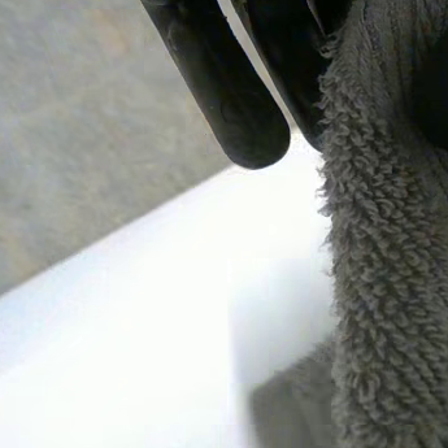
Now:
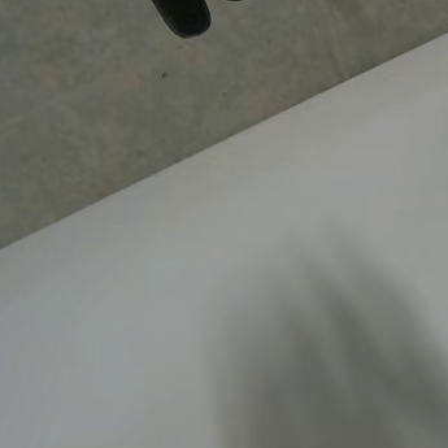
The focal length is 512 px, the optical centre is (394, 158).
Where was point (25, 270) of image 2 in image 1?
[96, 284]
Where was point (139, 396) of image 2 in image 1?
out of view
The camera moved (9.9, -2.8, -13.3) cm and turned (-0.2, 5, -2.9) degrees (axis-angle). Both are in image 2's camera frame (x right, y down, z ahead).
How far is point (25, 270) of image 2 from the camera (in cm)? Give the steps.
Match in image 1: (96, 284)
Lens distortion: too large to triangulate
Estimated depth ≈ 51.1 cm
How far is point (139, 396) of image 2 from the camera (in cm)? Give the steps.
Match in image 1: out of view, so can't triangulate
Estimated depth ≈ 33.3 cm
